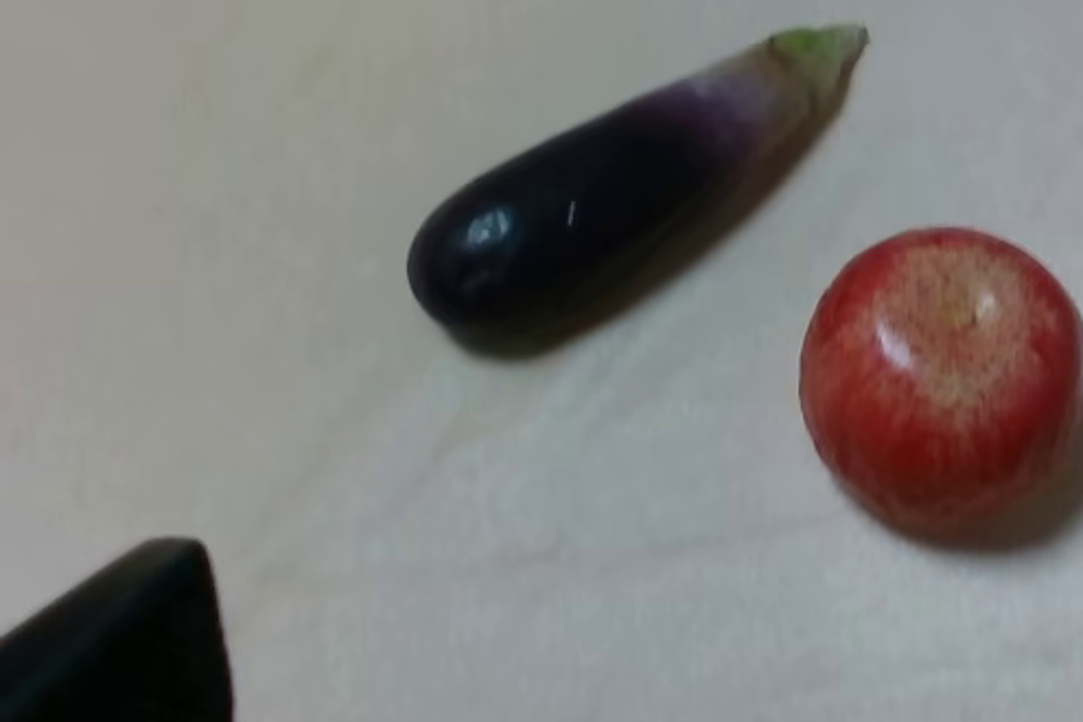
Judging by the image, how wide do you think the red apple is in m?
About 0.077 meters.
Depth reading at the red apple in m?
About 0.328 meters.
